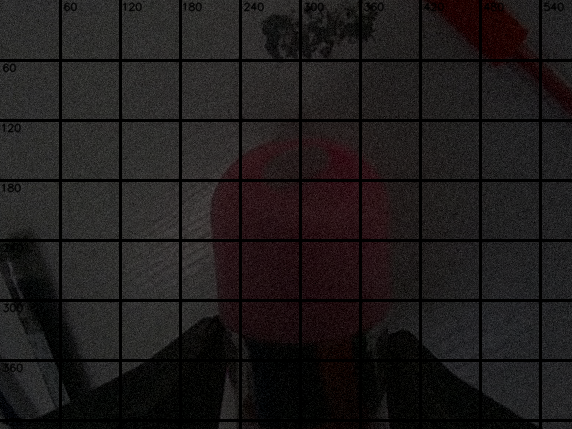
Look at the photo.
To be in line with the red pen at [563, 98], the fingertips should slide 63 mm to the right.
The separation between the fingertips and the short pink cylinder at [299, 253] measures 28 mm.
